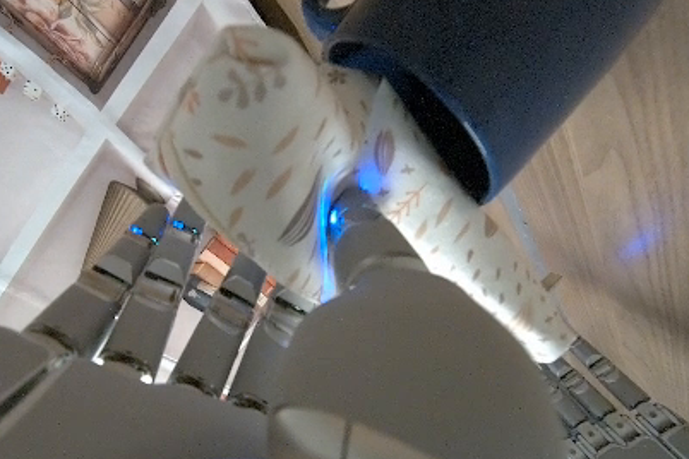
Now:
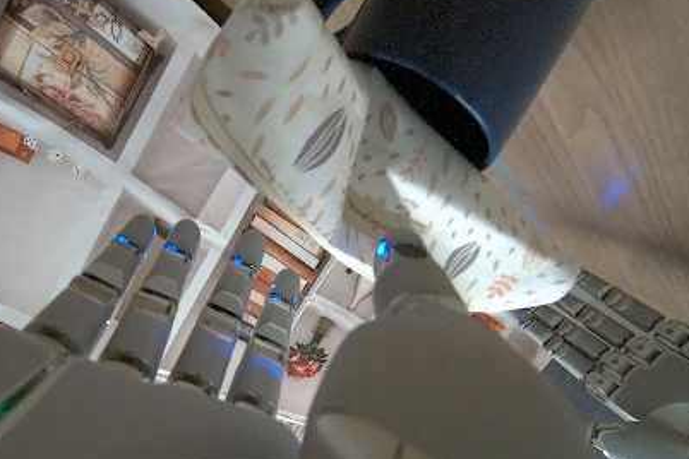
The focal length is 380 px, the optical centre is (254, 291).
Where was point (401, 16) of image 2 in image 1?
[409, 0]
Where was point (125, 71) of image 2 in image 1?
[121, 9]
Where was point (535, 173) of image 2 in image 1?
[541, 206]
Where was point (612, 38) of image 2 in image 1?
[655, 75]
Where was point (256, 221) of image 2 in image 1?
hidden
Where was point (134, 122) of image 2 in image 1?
[125, 69]
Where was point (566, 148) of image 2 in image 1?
[579, 186]
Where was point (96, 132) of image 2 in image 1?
[82, 72]
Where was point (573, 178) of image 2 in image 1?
[579, 219]
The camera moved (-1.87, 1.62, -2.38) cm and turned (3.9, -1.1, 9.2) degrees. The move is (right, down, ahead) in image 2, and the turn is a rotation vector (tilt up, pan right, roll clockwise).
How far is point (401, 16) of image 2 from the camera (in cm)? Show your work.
Match in image 1: (409, 0)
Lens distortion: small, but non-square pixels can throw off triangulation
Depth ≈ 13.4 cm
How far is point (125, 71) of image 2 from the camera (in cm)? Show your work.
Match in image 1: (121, 9)
Lens distortion: small, but non-square pixels can throw off triangulation
Depth ≈ 41.0 cm
